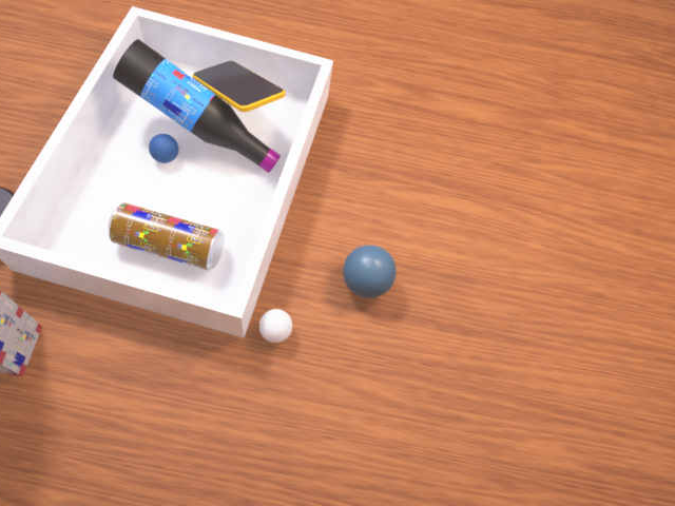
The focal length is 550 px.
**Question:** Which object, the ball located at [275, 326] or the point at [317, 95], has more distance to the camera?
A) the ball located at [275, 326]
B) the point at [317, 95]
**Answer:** B)

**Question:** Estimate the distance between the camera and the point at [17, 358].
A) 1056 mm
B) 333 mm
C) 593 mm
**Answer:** C)

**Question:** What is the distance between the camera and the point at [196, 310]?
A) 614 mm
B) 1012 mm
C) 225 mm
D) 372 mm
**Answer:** A)

